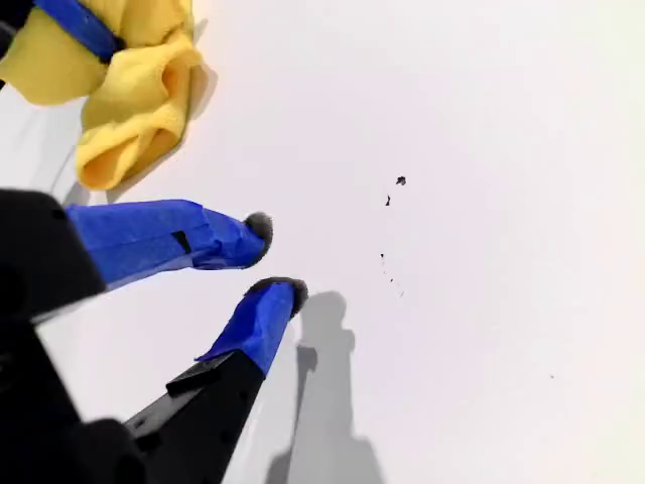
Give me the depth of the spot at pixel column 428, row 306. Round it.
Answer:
14 centimeters.
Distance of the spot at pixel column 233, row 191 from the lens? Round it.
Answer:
22 centimeters.
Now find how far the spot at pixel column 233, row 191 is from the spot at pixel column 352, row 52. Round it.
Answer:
8 centimeters.
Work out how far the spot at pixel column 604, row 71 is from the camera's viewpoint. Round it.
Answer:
13 centimeters.
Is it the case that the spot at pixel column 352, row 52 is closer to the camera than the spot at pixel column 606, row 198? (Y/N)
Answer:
N.
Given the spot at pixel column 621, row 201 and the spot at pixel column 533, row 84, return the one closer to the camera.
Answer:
The spot at pixel column 621, row 201.
